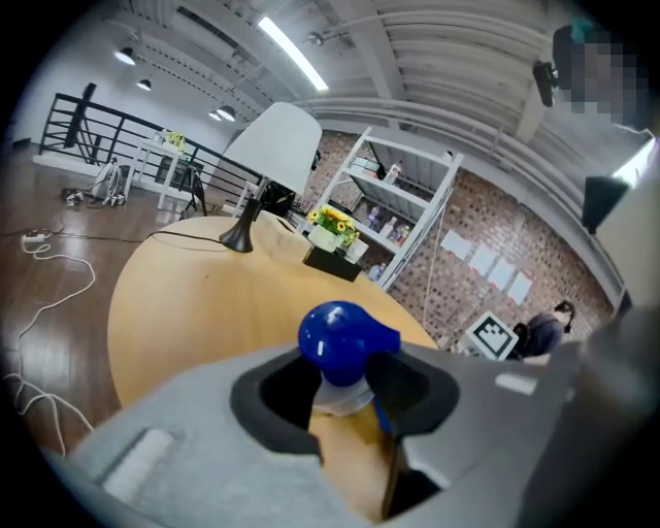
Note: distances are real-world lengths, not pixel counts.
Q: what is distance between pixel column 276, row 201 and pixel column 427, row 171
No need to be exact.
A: Somewhere around 1.5 m.
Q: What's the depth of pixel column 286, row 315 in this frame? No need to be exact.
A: Roughly 0.3 m.
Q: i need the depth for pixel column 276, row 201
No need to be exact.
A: Roughly 1.5 m from the viewpoint.
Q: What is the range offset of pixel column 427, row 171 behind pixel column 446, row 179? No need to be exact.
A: Close to 0.3 m.
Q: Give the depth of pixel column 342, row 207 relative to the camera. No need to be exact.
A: About 1.4 m.
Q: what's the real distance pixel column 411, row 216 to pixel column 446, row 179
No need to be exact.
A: Just about 0.6 m.
